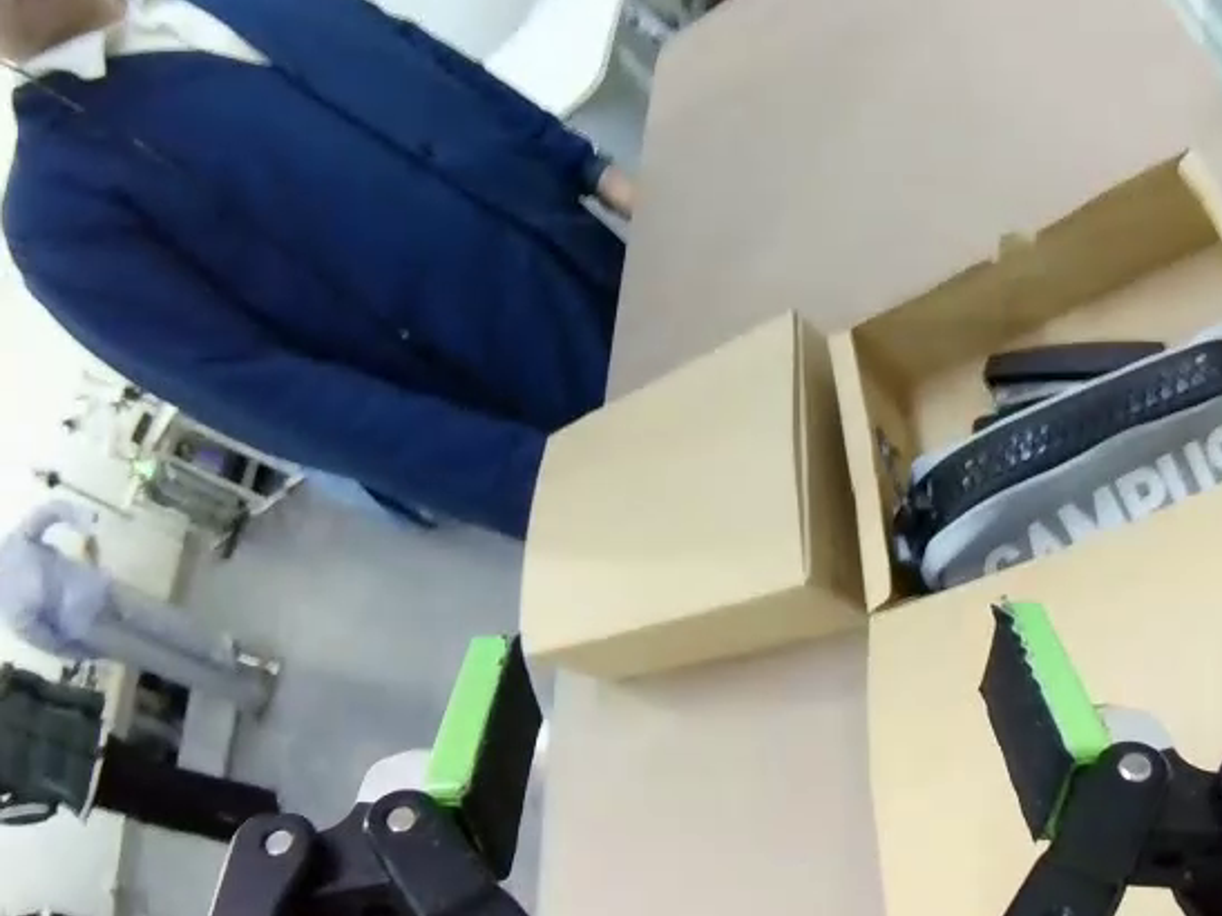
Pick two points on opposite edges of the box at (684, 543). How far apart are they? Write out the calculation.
Physical size ≈ 18.8 cm
Opposite edges: (654, 382), (706, 659)
Apparent size = sqrt((706 - 654)^2 + (659 - 382)^2) = 282 px
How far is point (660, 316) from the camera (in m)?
0.76
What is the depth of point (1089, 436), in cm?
32.5
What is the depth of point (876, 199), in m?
0.63
